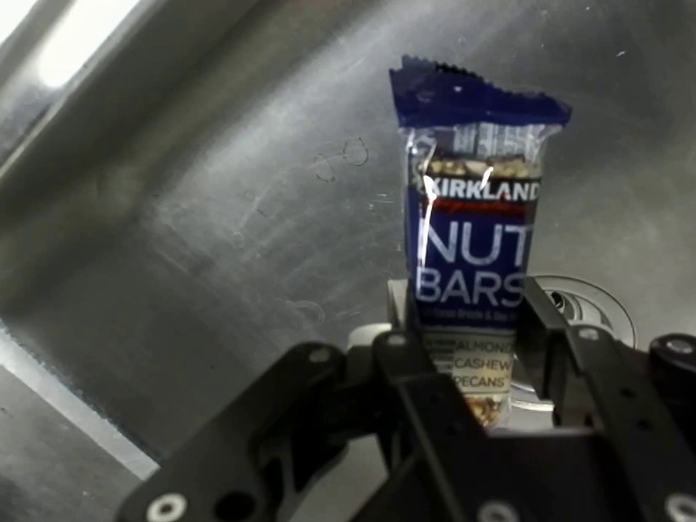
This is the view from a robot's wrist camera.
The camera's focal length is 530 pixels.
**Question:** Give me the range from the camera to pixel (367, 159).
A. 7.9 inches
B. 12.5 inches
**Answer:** B

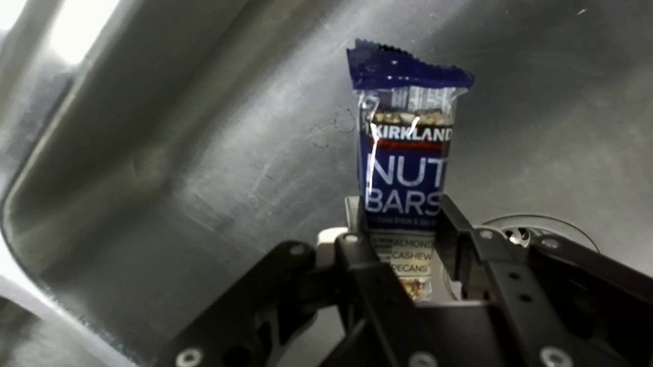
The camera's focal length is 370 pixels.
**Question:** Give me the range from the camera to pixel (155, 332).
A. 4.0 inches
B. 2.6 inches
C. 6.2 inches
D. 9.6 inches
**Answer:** D

